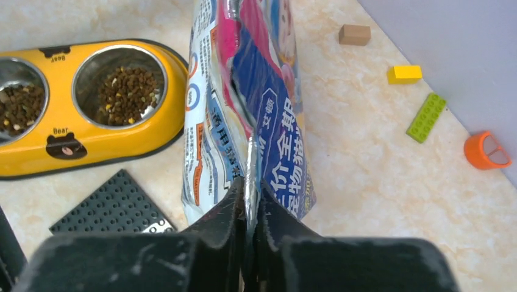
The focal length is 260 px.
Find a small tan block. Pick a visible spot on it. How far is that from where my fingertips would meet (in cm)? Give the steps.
Where the fingertips would meet: at (251, 184), depth ≈ 14.9 cm
Small tan block: at (354, 33), depth ≈ 47.3 cm
Forward = object depth - fingertip depth = 47.3 - 14.9 = 32.4 cm
Right of the fingertips ≈ 17.7 cm
Down from the fingertips ≈ -22.7 cm
Straight-line distance = √(forward² + right² + down²) = √(32.4² + 17.7² + (-22.7)²) = 43.3 cm
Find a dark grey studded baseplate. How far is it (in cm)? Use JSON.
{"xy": [117, 209], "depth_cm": 38.6}
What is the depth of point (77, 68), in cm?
39.5
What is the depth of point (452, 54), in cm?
42.7
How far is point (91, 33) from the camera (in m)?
0.459
